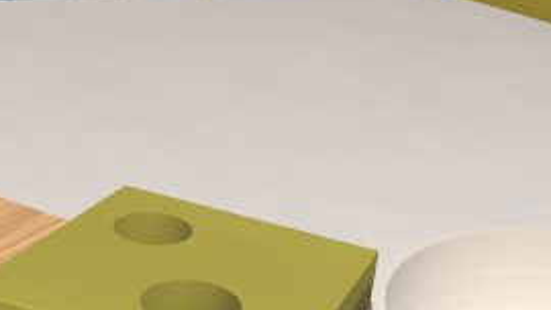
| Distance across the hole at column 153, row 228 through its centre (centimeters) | 2.3cm |
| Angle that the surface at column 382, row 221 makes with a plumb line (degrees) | 90° |
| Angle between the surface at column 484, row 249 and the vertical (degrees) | 3° |
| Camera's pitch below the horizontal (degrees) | 20° |
